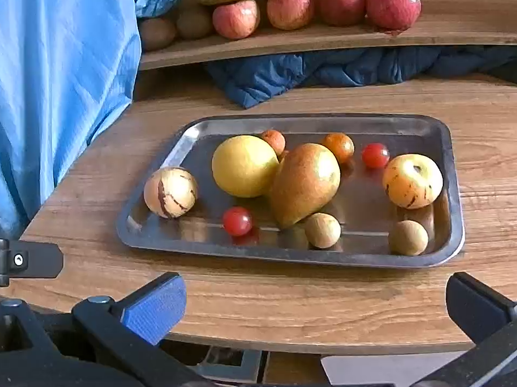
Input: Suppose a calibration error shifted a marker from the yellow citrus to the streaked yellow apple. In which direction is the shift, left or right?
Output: Right.
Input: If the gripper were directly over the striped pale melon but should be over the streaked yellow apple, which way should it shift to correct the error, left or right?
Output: Right.
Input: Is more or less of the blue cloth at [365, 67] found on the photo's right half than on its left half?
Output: More.
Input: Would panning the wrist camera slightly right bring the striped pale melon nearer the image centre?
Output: No.
